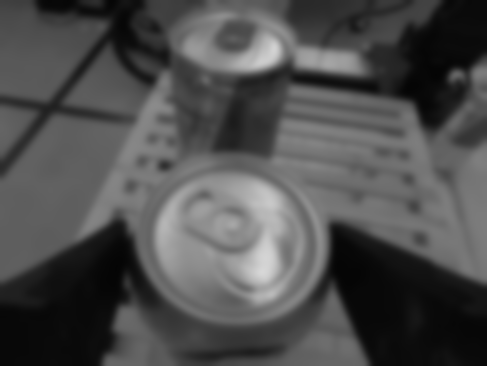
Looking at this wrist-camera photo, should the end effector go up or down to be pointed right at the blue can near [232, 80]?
Up

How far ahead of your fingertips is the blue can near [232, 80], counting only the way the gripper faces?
3.3 centimetres

